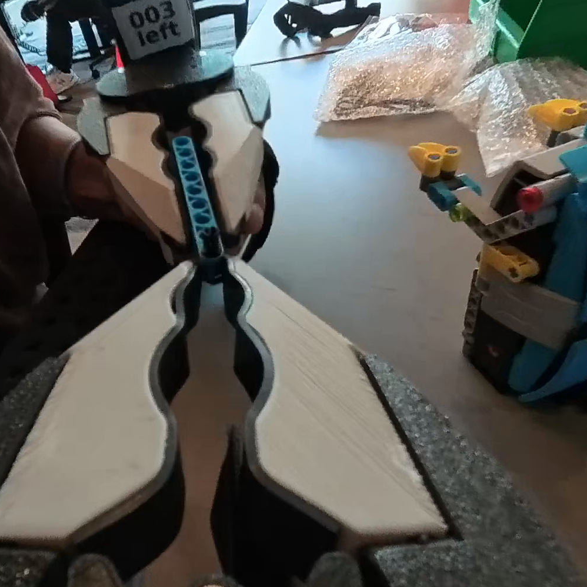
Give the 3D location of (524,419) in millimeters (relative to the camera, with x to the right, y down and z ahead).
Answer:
(101, 58, 233)

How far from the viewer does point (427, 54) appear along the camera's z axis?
0.489 metres

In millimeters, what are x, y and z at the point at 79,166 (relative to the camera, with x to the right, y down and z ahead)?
(-174, -101, 358)

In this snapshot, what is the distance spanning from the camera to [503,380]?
0.238 m

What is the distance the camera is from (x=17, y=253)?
337 millimetres

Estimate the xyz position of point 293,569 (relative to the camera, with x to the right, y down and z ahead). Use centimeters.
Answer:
(-0.1, 4.4, 7.4)

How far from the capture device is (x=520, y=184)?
192 mm

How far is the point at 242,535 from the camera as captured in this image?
0.197 meters

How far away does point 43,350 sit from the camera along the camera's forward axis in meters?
0.267

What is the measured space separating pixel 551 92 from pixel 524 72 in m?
0.042

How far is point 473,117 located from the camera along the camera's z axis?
42.6 cm

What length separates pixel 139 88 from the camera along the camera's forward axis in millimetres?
229

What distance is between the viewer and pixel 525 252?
198 millimetres
